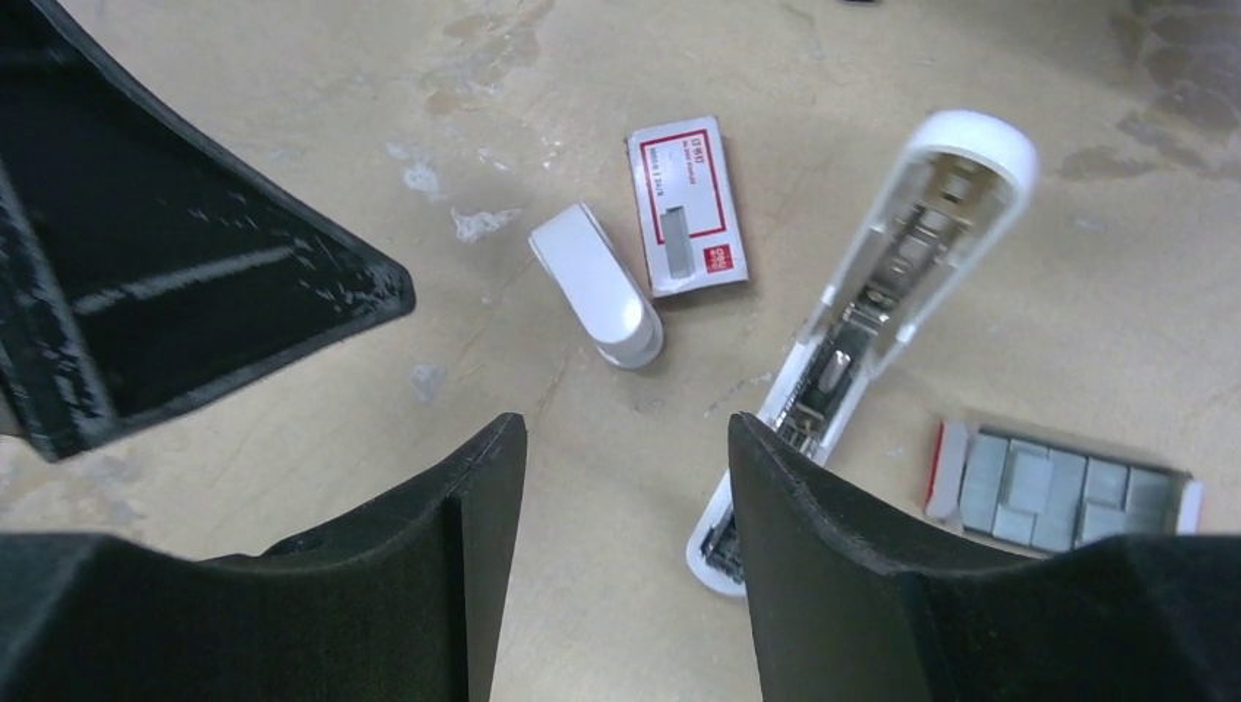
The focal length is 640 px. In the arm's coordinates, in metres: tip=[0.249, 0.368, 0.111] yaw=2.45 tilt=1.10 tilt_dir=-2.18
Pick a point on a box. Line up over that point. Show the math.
Box: pixel (687, 211)
Where the gripper would land: (673, 450)
Gap right in the picture ~ 0.010 m
Gap up in the picture ~ 0.090 m
Picture right, in the arm's axes = (cos(yaw), sin(yaw)) = (cos(2.45), sin(2.45)) = (-0.770, 0.638)
Picture up, in the arm's axes = (-sin(yaw), cos(yaw)) = (-0.638, -0.770)
Move = gap right * picture right + gap up * picture up = 0.010 * (-0.770, 0.638) + 0.090 * (-0.638, -0.770) = (-0.065, -0.063) m
Goal = tip + move = (0.249, 0.368) + (-0.065, -0.063) = (0.184, 0.305) m
Length of the move = sqrt((-0.065)**2 + (-0.063)**2) = 0.091 m
Already lined up (within 0.02 m)? 0.091 >= 0.02, so no
